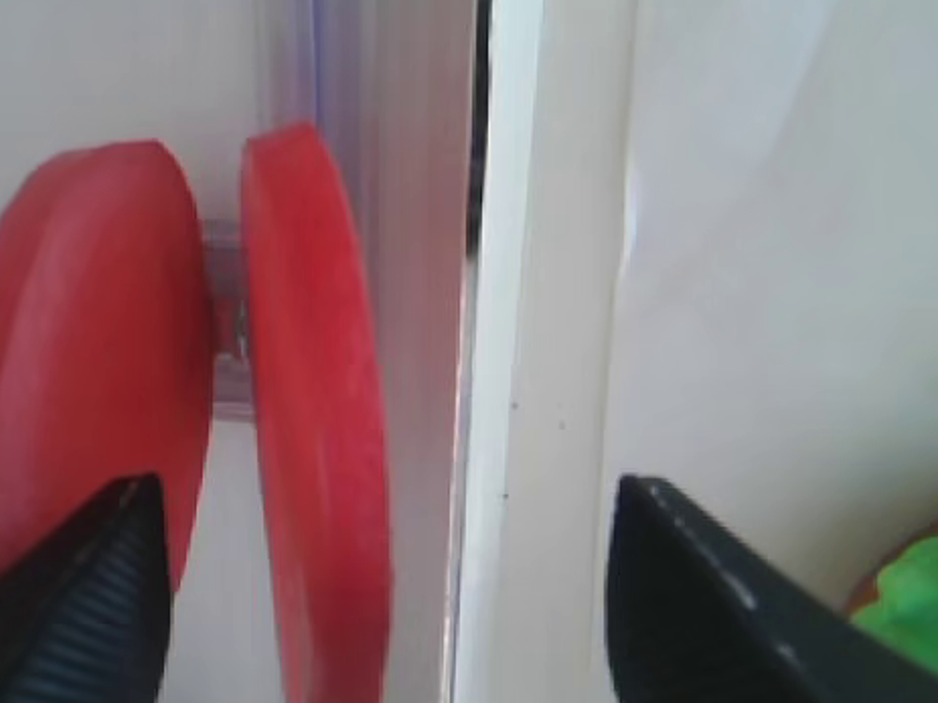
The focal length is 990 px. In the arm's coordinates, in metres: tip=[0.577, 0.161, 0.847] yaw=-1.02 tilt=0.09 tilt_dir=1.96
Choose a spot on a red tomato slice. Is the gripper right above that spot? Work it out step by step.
Red tomato slice: pixel (323, 452)
Spot straight below the gripper: (389, 516)
Error right in the image: about -0.006 m
Error up in the image: about 0.018 m
Image right, in the arm's axes = (cos(yaw), sin(yaw)) = (cos(-1.02), sin(-1.02)) = (0.523, -0.852)
Image up, in the arm's axes = (-sin(yaw), cos(yaw)) = (0.852, 0.523)
Move = error right * image right + error up * image up = -0.006 * (0.523, -0.852) + 0.018 * (0.852, 0.523) = (0.012, 0.015) m
Goal = tip + move = (0.577, 0.161) + (0.012, 0.015) = (0.589, 0.176) m
Distance to move = sqrt(0.012^2 + 0.015^2) = 0.019 m
Lined up (within 0.02 m)? 0.019 < 0.02, so yes
